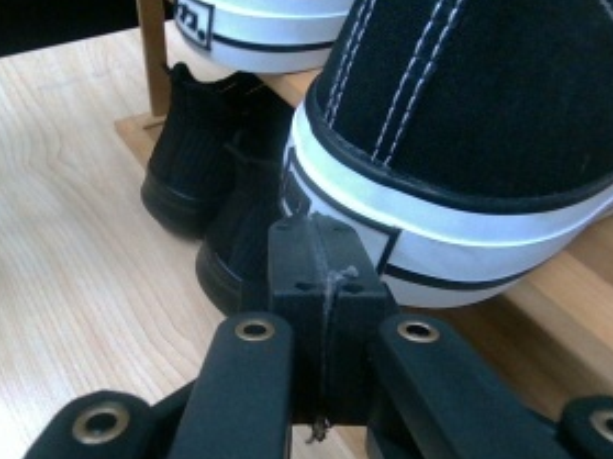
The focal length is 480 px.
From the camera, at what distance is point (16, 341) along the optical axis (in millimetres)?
296

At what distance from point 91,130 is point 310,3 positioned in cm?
34.2

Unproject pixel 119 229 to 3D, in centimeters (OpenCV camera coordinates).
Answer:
(-14.9, 0.0, 36.9)

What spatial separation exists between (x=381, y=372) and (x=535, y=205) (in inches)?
3.14

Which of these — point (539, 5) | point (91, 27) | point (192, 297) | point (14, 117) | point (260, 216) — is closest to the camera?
point (539, 5)

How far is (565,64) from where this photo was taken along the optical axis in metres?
0.118

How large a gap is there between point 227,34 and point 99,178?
0.273 metres

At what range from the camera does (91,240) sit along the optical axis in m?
0.359

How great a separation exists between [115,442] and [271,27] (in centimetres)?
15.9

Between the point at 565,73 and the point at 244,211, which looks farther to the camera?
the point at 244,211

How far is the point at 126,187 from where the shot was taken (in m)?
0.400

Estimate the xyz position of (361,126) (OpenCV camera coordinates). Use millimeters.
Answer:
(13, -26, 121)

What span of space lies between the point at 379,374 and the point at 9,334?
1.008ft

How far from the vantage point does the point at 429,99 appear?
0.409 ft

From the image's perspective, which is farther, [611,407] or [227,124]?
[227,124]

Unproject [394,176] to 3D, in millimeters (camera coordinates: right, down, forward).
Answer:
(23, -14, 132)

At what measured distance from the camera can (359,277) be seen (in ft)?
0.283

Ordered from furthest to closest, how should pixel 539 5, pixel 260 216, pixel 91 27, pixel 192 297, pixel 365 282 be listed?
pixel 91 27 → pixel 192 297 → pixel 260 216 → pixel 539 5 → pixel 365 282

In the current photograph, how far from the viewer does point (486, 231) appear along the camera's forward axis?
0.132m

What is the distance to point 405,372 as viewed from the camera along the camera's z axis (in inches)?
2.62

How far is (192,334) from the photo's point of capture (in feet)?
1.048

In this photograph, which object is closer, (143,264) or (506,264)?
(506,264)
